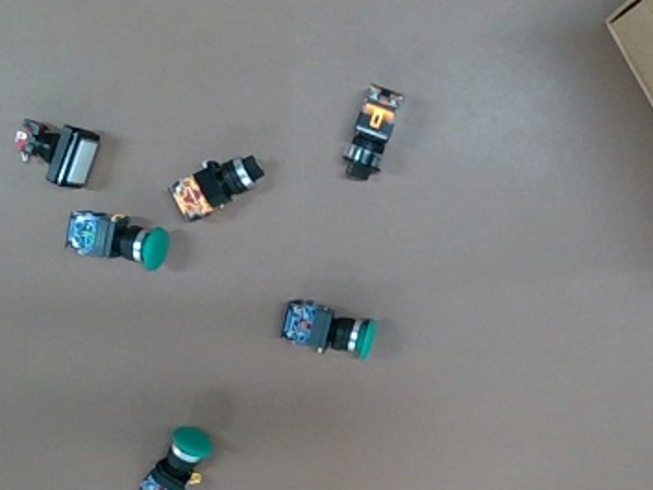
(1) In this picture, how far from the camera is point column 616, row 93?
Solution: 60.7 centimetres
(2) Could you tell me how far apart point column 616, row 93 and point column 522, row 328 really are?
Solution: 22.0 centimetres
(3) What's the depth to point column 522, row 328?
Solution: 63.2 centimetres
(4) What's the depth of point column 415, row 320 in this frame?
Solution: 64.2 centimetres
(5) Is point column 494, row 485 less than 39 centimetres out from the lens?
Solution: no
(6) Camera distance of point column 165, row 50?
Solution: 64.7 centimetres
